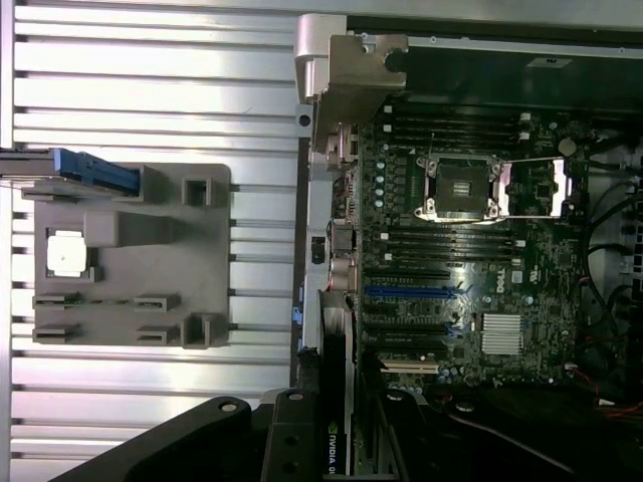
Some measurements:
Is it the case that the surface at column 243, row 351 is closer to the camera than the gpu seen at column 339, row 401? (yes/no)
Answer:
no
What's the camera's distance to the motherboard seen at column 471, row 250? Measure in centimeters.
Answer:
43.2 centimeters, roughly.
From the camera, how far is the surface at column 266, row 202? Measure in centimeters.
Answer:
I'd estimate 44.9 centimeters.
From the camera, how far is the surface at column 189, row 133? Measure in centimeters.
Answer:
Depth: 44.6 centimeters.
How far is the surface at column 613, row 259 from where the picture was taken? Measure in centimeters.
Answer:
Roughly 44.9 centimeters from the viewpoint.
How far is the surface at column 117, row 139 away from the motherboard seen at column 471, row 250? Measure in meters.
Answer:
0.416 meters or so.
